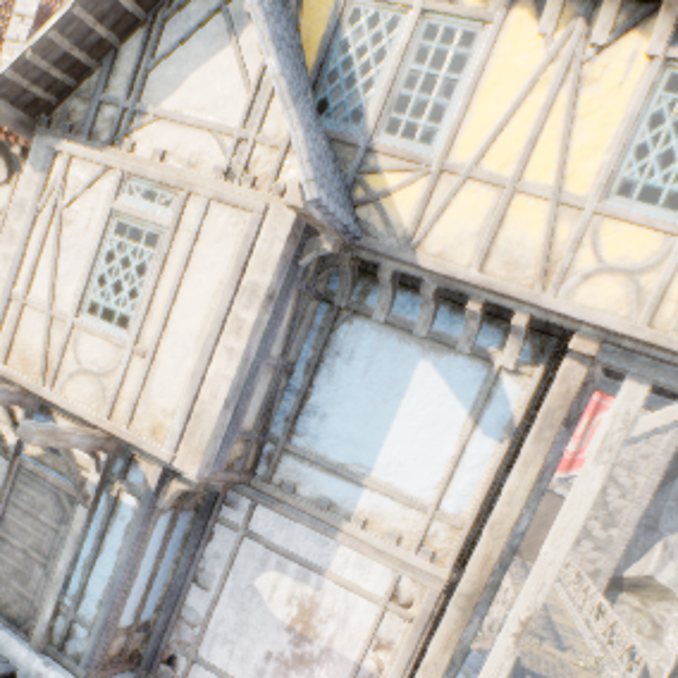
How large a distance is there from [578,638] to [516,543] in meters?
19.1

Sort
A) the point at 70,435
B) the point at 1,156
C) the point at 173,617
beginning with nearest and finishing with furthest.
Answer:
the point at 70,435
the point at 173,617
the point at 1,156

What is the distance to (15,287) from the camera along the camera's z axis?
9.82 metres

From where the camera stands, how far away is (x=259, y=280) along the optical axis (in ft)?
27.6

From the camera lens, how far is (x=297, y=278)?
865 cm

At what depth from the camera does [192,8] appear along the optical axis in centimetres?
971

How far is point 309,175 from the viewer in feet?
25.2

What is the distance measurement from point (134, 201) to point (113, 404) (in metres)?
2.38

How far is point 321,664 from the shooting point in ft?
28.2

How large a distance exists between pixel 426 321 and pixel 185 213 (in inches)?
117

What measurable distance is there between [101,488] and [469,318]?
468 cm

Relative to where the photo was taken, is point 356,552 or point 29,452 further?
point 29,452

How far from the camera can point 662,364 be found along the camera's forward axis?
798 cm

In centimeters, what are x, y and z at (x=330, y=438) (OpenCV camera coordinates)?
(-12, 121, 906)

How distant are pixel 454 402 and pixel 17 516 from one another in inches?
224

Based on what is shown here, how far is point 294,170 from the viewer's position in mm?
8749

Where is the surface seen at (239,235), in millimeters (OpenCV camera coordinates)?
(-1110, -1055, 8612)

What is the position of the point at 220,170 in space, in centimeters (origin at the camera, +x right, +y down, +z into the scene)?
(-137, -180, 907)

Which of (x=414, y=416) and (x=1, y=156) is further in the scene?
(x=1, y=156)

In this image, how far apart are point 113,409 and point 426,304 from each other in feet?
12.4

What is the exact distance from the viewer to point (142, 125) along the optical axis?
9687mm

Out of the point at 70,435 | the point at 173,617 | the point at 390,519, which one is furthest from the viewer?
the point at 173,617
